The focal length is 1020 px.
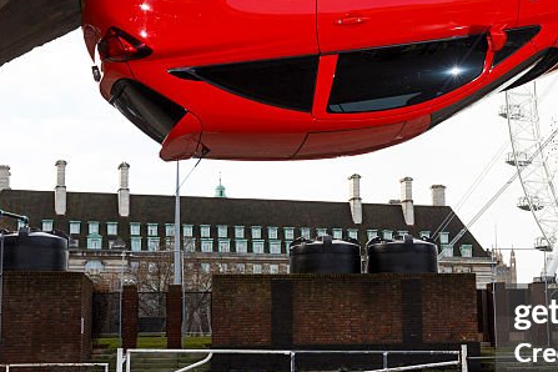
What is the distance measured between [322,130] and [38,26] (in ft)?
8.02

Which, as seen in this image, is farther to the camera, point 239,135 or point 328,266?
point 328,266

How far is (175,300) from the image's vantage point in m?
31.8

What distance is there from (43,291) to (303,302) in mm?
7089

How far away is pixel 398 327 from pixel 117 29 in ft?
74.8

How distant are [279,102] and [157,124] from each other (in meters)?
0.96

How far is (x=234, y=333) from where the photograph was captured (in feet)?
93.2

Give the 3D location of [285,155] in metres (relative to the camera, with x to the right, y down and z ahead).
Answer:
(0.05, -0.24, 7.86)

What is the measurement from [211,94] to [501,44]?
2.04 meters

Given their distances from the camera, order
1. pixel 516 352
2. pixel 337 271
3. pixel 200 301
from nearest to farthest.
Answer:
1. pixel 516 352
2. pixel 337 271
3. pixel 200 301

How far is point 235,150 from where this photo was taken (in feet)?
25.5

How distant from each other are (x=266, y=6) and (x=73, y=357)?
20292 mm

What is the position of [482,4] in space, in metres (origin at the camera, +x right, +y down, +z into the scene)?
(1.37, -1.23, 6.76)

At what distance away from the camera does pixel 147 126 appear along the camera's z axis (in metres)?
7.64

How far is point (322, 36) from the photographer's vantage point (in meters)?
6.73

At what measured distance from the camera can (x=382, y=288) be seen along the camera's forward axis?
28698 millimetres

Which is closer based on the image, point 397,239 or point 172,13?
point 172,13

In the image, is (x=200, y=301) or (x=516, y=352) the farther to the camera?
(x=200, y=301)

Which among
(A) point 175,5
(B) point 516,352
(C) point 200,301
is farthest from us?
(C) point 200,301

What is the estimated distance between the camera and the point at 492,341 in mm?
33346

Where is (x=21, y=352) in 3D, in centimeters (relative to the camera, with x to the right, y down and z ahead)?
(-621, 405, 2532)

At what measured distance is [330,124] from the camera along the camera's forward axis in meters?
7.41

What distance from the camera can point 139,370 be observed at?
27934 millimetres
